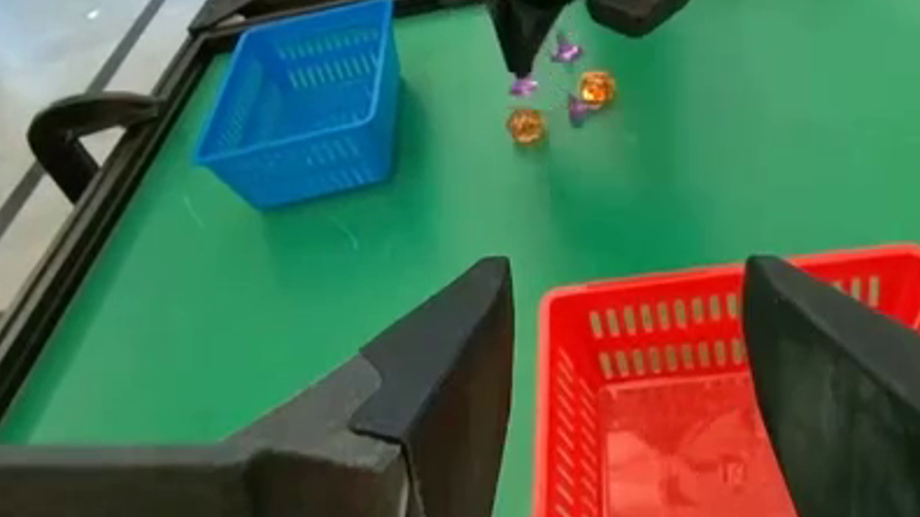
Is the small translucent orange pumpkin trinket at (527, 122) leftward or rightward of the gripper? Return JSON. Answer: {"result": "left"}
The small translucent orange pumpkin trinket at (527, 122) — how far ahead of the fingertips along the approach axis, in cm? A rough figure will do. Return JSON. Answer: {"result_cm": 37}
